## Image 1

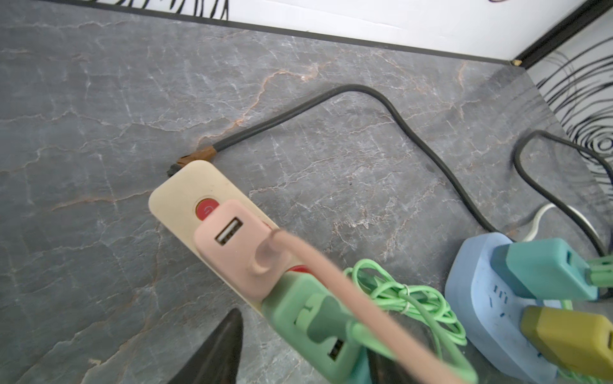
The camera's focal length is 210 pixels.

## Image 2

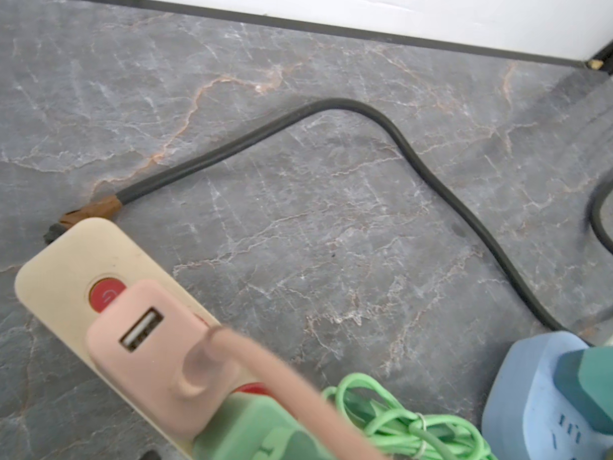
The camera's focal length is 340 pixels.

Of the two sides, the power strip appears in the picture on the right.
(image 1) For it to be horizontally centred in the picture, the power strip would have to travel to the left.
